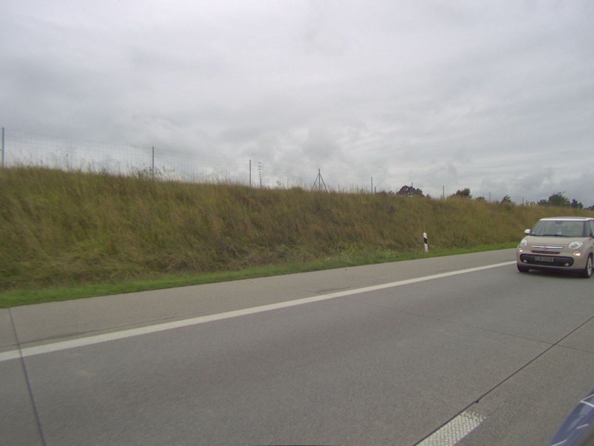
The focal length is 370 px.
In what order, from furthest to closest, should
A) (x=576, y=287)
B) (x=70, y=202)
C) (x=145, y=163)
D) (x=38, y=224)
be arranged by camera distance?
1. (x=145, y=163)
2. (x=70, y=202)
3. (x=38, y=224)
4. (x=576, y=287)

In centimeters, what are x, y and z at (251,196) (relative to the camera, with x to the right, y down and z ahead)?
(-218, -124, 1760)

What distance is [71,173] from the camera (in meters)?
13.5

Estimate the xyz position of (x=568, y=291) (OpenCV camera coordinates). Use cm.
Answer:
(574, 139, 781)

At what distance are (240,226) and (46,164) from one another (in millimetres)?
7275

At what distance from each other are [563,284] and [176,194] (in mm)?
13252

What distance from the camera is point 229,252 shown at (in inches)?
530

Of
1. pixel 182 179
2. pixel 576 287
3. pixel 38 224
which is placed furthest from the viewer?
pixel 182 179

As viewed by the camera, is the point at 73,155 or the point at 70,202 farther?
the point at 73,155

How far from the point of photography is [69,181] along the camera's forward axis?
13.2 metres

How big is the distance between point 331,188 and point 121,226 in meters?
13.4

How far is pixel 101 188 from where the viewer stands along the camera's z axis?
13.6 meters

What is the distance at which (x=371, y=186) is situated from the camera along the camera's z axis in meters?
25.1

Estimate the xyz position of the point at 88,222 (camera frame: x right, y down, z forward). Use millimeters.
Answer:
(-6687, -2, 11845)

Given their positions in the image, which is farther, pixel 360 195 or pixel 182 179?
pixel 360 195

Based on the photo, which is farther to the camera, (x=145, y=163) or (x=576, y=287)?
(x=145, y=163)

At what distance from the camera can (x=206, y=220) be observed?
14663mm

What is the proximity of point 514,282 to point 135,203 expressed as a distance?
40.6 ft

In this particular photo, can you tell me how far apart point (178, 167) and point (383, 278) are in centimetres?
1109

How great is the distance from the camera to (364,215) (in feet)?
69.5

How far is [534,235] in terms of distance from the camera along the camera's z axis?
1101 cm

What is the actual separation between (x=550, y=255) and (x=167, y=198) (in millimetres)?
13287

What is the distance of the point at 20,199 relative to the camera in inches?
443
